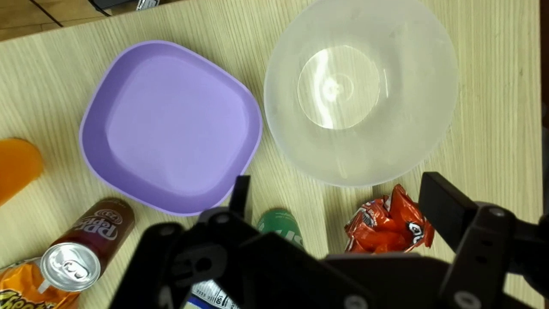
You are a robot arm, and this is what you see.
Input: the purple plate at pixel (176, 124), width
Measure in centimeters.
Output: Approx. 18.4 cm.
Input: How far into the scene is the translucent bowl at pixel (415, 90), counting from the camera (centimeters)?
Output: Approx. 38.0 cm.
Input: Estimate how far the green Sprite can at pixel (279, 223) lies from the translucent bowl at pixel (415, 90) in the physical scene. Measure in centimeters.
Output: Approx. 23.0 cm.
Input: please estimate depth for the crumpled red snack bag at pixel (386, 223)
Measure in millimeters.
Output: Approx. 405 mm.
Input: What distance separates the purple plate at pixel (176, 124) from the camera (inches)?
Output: Approx. 15.0 in.
